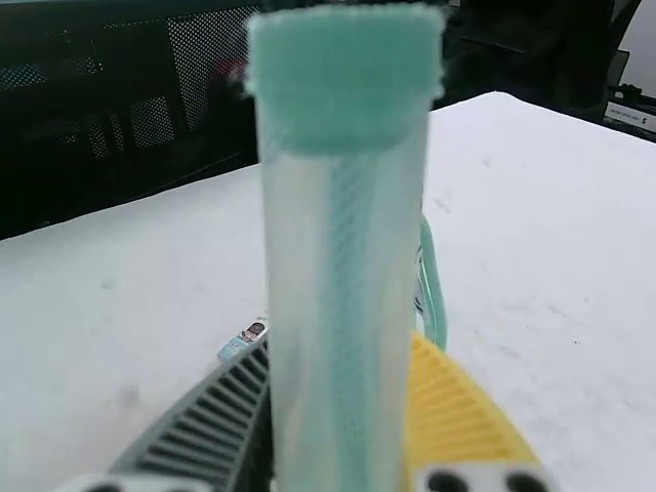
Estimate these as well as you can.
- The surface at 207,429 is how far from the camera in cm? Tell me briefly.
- The depth is 12.7 centimetres.
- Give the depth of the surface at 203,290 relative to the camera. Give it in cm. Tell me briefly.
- 38.4 centimetres.
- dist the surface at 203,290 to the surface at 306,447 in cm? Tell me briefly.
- Straight line: 27.4 centimetres.
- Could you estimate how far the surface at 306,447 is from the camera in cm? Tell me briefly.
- The camera is 12.9 centimetres from the surface at 306,447.
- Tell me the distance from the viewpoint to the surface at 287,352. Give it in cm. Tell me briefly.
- It's 12.3 centimetres away.
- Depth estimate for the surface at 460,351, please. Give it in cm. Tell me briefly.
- It's about 33.0 centimetres away.
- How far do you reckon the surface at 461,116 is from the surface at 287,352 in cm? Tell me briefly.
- Straight line: 60.7 centimetres.
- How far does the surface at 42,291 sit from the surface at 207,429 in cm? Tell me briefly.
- Just about 33.1 centimetres.
